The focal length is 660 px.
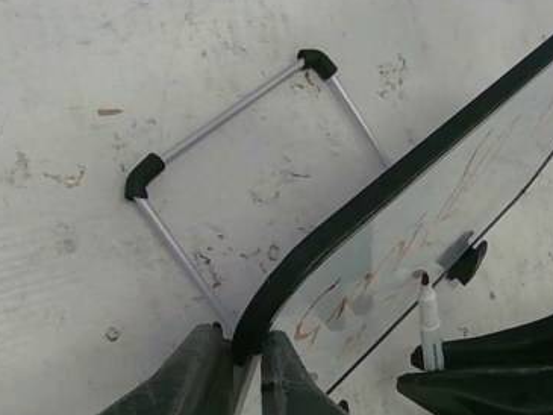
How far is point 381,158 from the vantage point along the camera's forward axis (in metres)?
0.415

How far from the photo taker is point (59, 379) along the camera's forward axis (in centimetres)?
28.7

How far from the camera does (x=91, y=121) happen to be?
0.324 m

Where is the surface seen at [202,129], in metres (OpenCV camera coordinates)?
(-0.040, -0.041, 0.353)

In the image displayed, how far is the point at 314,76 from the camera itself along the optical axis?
40.2 centimetres

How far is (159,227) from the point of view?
1.077 ft

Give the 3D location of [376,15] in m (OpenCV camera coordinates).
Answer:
(0.065, -0.124, 0.441)

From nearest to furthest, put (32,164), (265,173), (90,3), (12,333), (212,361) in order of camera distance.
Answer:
1. (212,361)
2. (12,333)
3. (32,164)
4. (90,3)
5. (265,173)

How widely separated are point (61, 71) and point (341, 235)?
0.771 ft

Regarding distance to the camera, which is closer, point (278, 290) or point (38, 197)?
point (278, 290)

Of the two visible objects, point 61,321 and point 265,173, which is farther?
point 265,173

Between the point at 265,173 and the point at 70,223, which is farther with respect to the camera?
the point at 265,173

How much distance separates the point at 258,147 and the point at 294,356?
26.2 centimetres

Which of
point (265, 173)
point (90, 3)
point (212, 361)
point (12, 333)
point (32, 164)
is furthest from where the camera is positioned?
point (265, 173)

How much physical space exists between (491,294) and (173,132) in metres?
0.239

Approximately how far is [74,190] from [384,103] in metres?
0.208

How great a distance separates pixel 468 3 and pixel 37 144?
1.093ft

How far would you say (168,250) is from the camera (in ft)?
1.078

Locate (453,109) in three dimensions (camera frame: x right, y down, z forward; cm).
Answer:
(12.1, -6.6, 45.9)

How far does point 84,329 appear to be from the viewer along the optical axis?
298mm

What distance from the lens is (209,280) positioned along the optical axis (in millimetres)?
337

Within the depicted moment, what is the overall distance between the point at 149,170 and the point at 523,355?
0.202 meters

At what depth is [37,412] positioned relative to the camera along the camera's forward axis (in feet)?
0.915
